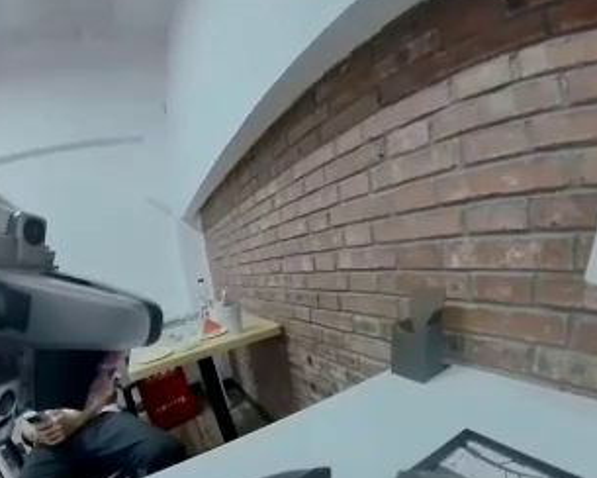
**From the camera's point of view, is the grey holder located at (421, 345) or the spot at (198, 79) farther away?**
spot at (198, 79)

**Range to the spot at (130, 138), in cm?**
222.8

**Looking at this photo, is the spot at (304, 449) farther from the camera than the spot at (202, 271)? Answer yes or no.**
no

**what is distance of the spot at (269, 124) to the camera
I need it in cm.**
100.1

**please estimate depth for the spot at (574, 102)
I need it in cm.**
30.5

